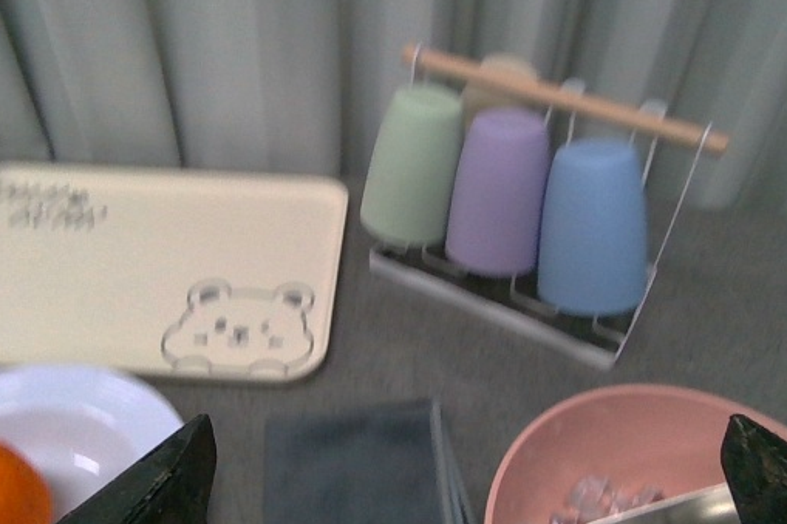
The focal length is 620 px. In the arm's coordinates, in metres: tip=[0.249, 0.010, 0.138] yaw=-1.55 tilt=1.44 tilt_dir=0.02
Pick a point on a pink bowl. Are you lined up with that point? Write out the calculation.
Pink bowl: at (637, 435)
Going straight down, the gripper lands: below the picture
Offset right in the picture ≈ 0.129 m
Offset up in the picture ≈ 0.161 m
Picture right, in the arm's axes = (cos(yaw), sin(yaw)) = (cos(-1.55), sin(-1.55)) = (0.021, -1.000)
Picture up, in the arm's axes = (-sin(yaw), cos(yaw)) = (1.000, 0.021)
Move = offset right · picture right + offset up · picture up = 0.129 · (0.021, -1.000) + 0.161 · (1.000, 0.021) = (0.164, -0.126) m
New position = tip + move = (0.249, 0.010) + (0.164, -0.126) = (0.413, -0.116) m
Distance to move = √(0.164² + (-0.126)²) = 0.207 m
Lined up (within 0.02 m)? 0.207 ≥ 0.02, so no
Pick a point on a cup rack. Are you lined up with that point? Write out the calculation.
Cup rack: at (509, 303)
Going straight down, the gripper lands: below the picture
Offset right in the picture ≈ 0.085 m
Offset up in the picture ≈ 0.339 m
Picture right, in the arm's axes = (cos(yaw), sin(yaw)) = (cos(-1.55), sin(-1.55)) = (0.021, -1.000)
Picture up, in the arm's axes = (-sin(yaw), cos(yaw)) = (1.000, 0.021)
Move = offset right · picture right + offset up · picture up = 0.085 · (0.021, -1.000) + 0.339 · (1.000, 0.021) = (0.341, -0.078) m
New position = tip + move = (0.249, 0.010) + (0.341, -0.078) = (0.590, -0.068) m
Distance to move = √(0.341² + (-0.078)²) = 0.350 m
Lined up (within 0.02 m)? 0.350 ≥ 0.02, so no
